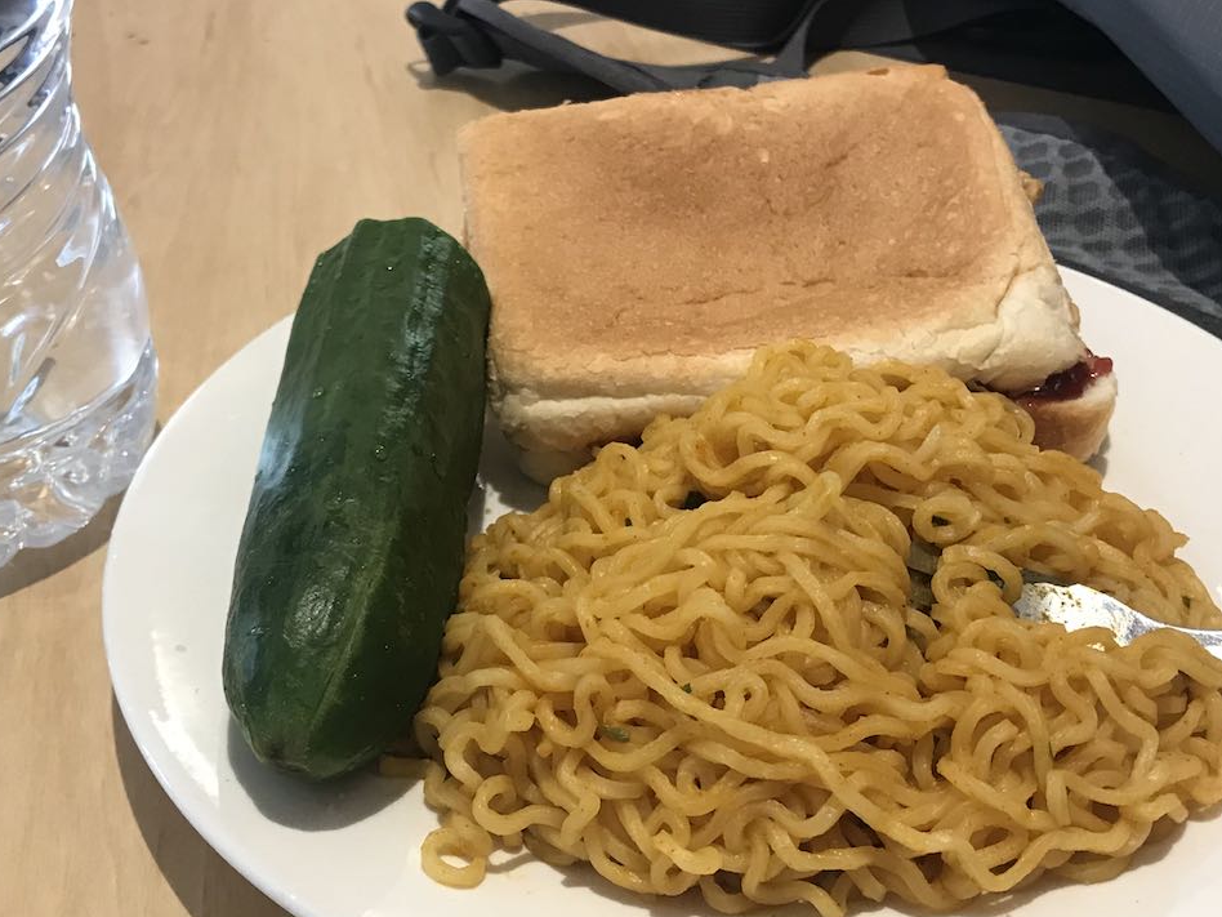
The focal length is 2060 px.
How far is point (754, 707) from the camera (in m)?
0.341
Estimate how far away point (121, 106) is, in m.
0.598
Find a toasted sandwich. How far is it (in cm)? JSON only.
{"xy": [763, 253], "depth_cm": 45.5}
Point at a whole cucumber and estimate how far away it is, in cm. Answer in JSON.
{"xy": [360, 499], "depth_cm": 35.1}
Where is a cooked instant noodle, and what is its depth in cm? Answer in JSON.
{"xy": [825, 659], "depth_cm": 34.7}
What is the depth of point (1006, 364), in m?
0.430
